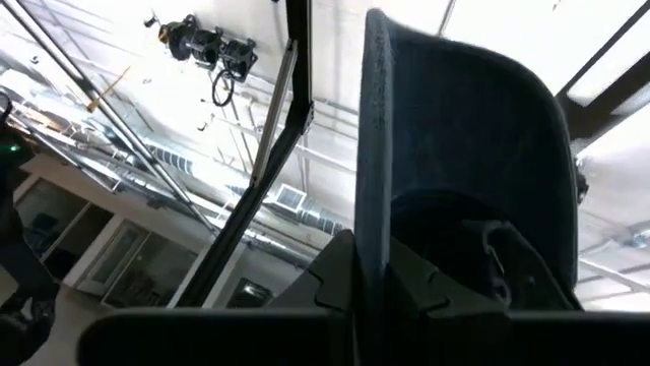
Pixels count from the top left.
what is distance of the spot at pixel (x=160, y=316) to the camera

Around 1.4 inches.

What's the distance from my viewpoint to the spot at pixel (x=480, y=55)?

Around 6.6 inches.

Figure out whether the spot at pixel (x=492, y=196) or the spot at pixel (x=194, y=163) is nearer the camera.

The spot at pixel (x=492, y=196).

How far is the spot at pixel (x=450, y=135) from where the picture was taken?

Around 6.9 inches.

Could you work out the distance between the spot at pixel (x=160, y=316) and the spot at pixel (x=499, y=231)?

Around 6.5 inches.

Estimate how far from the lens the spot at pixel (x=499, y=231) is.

Around 6.4 inches.

